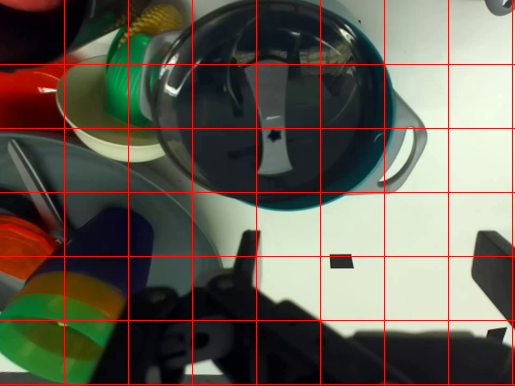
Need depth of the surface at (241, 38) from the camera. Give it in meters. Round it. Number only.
0.17

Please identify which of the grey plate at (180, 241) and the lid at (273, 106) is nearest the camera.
lid

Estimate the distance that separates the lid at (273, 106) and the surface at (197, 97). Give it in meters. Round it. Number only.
0.04

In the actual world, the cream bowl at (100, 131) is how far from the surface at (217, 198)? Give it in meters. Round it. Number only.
0.12

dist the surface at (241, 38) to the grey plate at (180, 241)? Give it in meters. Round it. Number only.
0.22

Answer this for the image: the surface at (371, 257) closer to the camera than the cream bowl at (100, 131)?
no

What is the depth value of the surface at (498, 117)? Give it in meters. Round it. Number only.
0.26

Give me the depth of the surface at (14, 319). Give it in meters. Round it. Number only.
0.26

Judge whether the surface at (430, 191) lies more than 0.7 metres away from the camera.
no

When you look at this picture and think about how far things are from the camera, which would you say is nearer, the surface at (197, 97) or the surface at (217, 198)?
surface at (197, 97)

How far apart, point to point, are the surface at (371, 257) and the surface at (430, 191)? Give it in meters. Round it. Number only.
0.08

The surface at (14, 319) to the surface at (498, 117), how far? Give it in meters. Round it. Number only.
0.35

